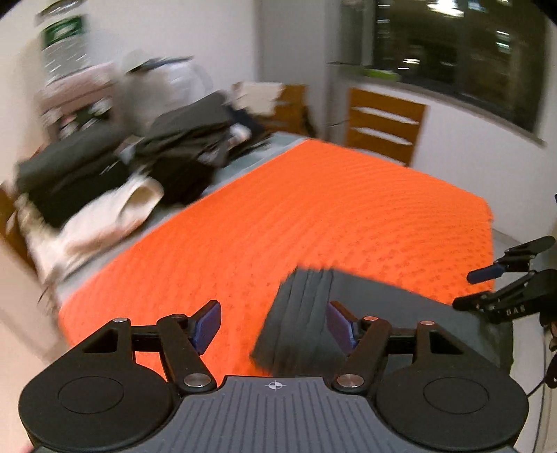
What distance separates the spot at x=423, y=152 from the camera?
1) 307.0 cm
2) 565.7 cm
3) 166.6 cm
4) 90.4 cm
3
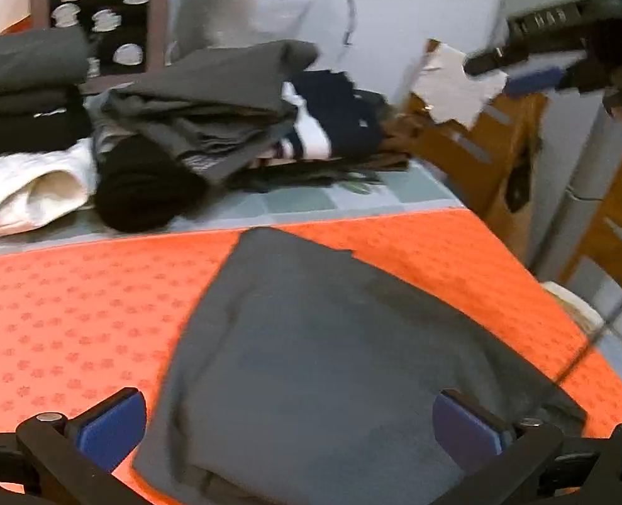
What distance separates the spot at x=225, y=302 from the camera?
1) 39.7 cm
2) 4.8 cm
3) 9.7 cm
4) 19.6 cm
1
